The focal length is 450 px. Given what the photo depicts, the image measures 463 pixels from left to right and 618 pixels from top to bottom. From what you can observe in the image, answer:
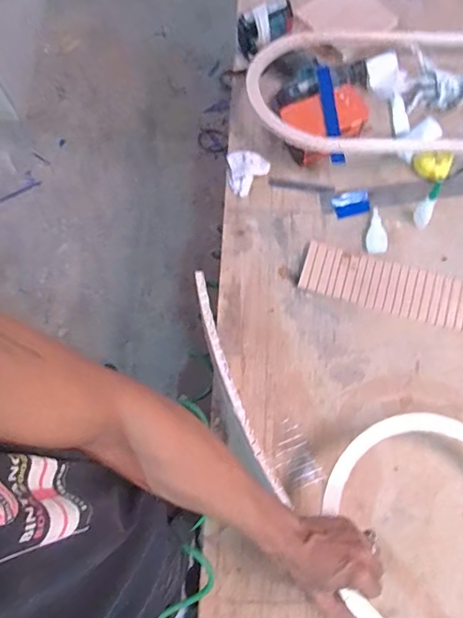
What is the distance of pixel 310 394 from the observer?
679mm

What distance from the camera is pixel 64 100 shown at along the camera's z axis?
6.281ft

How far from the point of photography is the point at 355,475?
2.034ft

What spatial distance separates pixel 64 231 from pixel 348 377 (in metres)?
1.432

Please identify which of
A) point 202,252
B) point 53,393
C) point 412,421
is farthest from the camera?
point 202,252

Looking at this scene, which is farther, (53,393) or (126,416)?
(126,416)

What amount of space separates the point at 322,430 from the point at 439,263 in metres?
0.357

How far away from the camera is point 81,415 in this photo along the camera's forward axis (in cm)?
30.8

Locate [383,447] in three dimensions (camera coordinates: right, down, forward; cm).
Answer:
(23.1, 21.4, 63.3)

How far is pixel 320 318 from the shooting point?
2.398 ft

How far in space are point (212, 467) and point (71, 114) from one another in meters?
1.823

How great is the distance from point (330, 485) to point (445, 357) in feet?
1.001

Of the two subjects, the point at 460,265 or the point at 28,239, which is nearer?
the point at 460,265

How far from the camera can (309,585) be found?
1.440 feet

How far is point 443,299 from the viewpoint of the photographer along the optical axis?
0.728 metres

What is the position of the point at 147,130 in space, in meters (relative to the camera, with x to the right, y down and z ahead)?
(-0.312, -0.668, 1.933)

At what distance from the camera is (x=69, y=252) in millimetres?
1784

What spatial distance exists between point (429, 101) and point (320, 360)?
55.4 cm

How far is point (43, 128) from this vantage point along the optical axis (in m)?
1.898

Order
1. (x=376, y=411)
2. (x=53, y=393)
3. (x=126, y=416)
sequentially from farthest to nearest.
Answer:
(x=376, y=411) > (x=126, y=416) > (x=53, y=393)

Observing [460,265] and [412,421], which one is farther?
[460,265]

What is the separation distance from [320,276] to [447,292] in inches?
8.47

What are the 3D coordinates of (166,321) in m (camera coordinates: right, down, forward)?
(-0.221, 0.064, 1.623)
